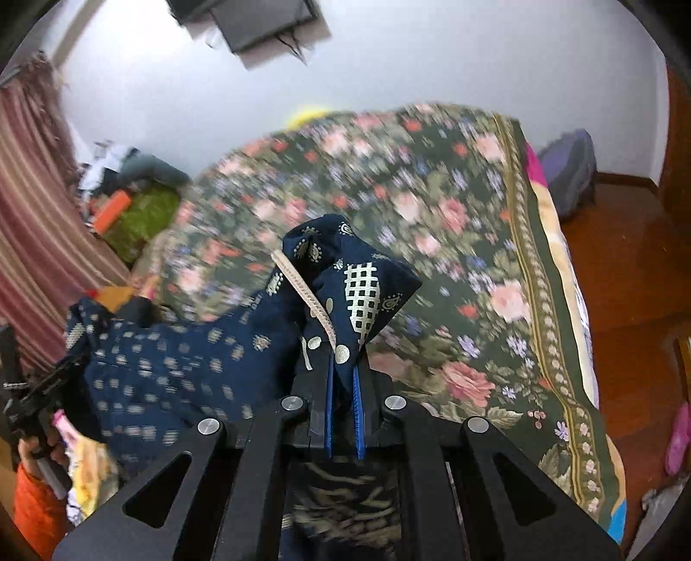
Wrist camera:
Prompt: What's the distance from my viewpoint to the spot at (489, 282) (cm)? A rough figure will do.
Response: 29cm.

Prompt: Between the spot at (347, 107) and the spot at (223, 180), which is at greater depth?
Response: The spot at (347, 107) is further away.

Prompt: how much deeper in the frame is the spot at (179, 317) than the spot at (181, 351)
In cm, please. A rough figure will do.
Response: Roughly 21cm farther from the camera.

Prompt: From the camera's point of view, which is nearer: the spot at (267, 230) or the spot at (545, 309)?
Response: I'd say the spot at (545, 309).

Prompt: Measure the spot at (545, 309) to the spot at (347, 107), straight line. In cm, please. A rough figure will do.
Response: I get 113cm.

